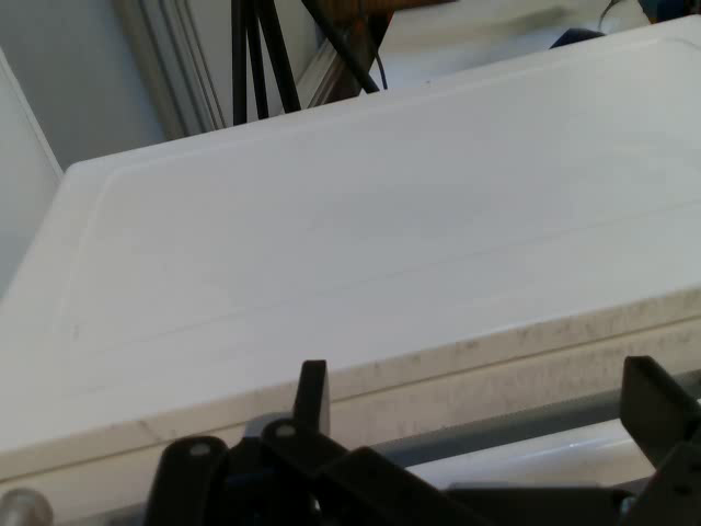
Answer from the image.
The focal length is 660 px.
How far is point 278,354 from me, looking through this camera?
28.5 cm
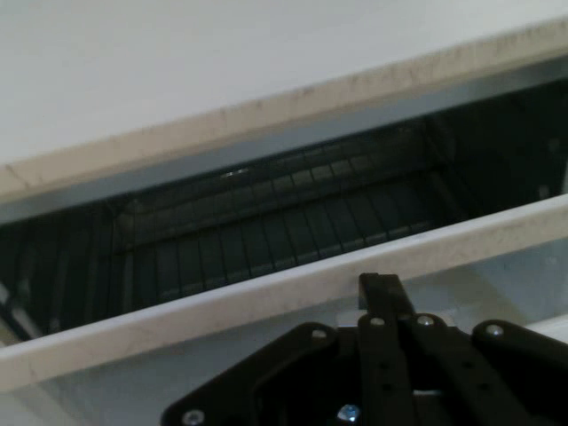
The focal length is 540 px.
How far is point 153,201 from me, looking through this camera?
61.9 cm
